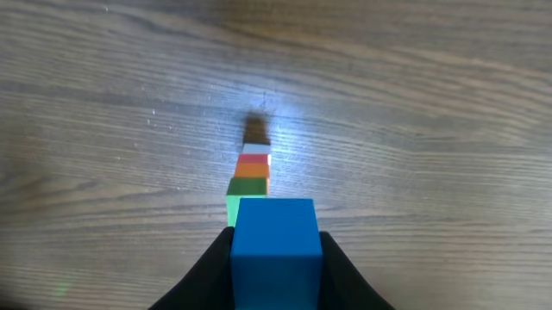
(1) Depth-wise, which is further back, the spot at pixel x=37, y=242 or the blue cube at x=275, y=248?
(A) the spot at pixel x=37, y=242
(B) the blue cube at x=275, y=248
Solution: A
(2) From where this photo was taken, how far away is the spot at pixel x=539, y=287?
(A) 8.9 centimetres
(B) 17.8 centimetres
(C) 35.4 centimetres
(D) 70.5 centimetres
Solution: C
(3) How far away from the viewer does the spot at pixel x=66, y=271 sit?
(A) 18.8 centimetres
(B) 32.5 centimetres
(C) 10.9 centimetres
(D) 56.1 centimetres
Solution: B
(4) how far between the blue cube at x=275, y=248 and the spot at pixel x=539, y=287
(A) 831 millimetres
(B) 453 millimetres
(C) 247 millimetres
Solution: B
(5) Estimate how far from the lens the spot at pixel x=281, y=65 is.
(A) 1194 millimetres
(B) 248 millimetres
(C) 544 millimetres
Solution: B
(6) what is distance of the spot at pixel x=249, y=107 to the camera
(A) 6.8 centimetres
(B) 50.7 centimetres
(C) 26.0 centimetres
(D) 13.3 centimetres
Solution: C
